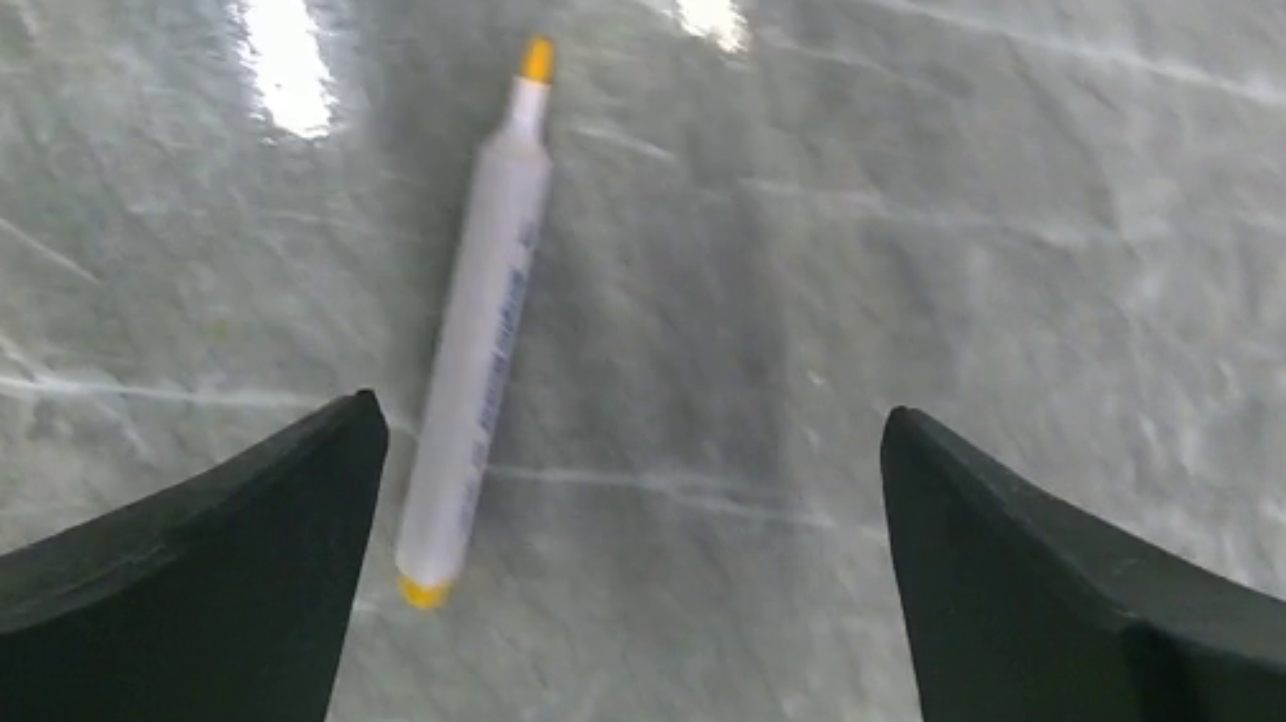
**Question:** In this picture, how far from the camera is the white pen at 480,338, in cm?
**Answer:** 18.6 cm.

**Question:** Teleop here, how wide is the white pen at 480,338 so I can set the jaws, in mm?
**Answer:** 14 mm.

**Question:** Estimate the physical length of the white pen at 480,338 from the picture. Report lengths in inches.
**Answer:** 4.4 in.

